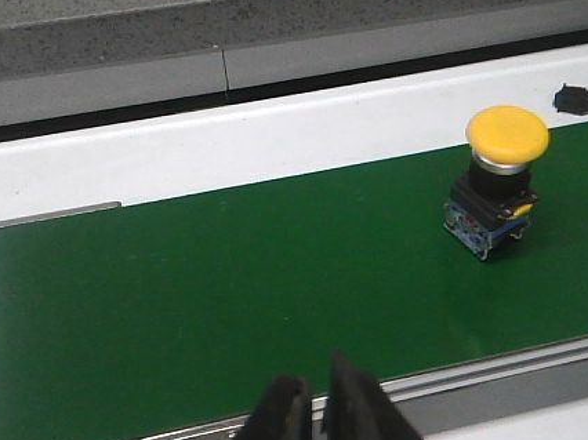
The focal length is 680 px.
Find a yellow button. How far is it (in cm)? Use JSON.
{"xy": [507, 134], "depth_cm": 31.3}
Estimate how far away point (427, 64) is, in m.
0.603
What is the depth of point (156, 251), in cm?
37.8
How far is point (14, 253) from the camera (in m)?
0.377
